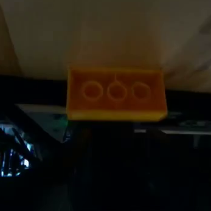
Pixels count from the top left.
Query: Self-check: in my camera frame, up or down to aim at the yellow studded block located at (115, 93)?
1) down
2) up
Result: 2)
Query: Which direction and how far sideways to align the fingertips with the yellow studded block located at (115, 93)? Use cm.
Result: left 0.2 cm
Query: Approach-axis distance from fingertips to the yellow studded block located at (115, 93), please. Use cm.
Result: 2.2 cm
